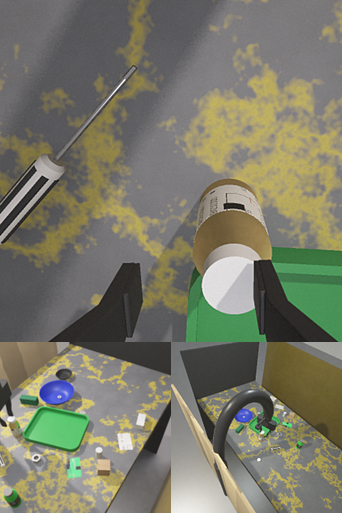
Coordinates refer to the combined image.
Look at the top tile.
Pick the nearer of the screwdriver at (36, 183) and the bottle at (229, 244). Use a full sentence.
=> Of the screwdriver at (36, 183) and the bottle at (229, 244), the lower depth value goes to the bottle.
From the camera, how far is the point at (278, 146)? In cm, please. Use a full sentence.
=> The range from the camera to the point at (278, 146) is 25.5cm.
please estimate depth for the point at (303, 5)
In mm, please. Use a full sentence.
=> The point at (303, 5) sits 230mm from the camera.
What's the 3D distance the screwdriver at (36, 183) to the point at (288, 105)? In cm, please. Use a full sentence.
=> The screwdriver at (36, 183) and the point at (288, 105) are 17.4cm apart.
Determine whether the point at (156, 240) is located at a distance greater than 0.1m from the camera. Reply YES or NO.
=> YES
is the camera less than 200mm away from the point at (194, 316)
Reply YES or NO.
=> NO
